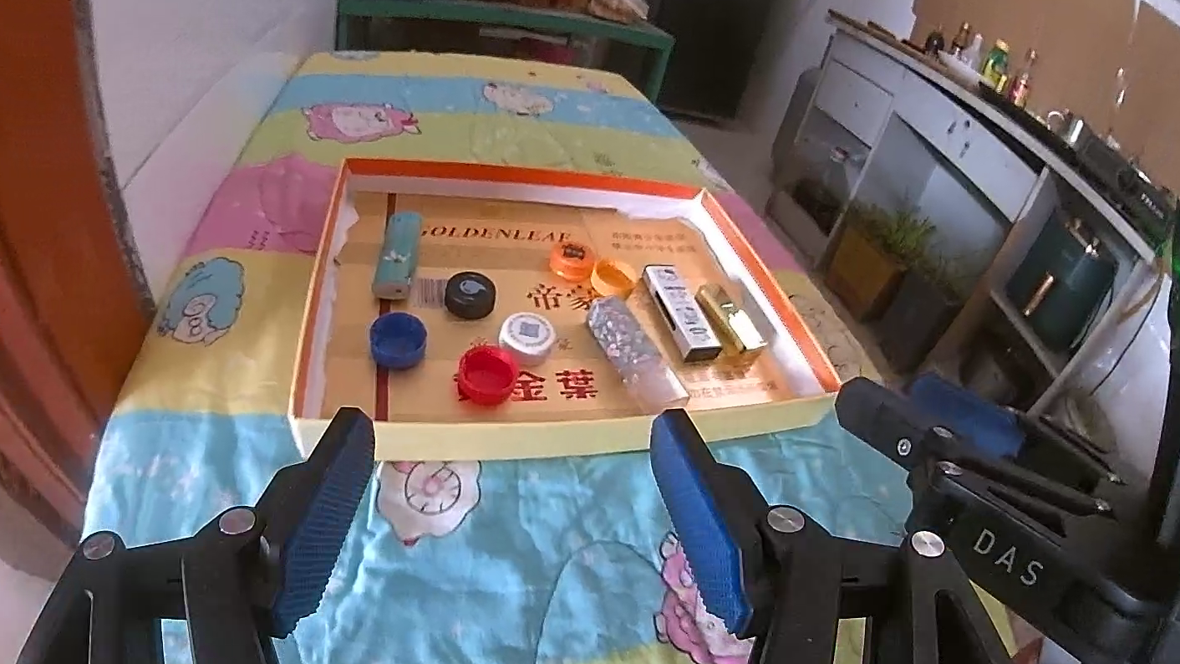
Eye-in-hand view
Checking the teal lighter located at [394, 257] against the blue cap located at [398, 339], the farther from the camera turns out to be the teal lighter.
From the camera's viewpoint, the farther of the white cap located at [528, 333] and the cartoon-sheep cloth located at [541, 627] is the white cap.
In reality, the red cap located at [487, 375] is 1.3 inches wide.
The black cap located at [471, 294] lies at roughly 11.6 inches from the camera.
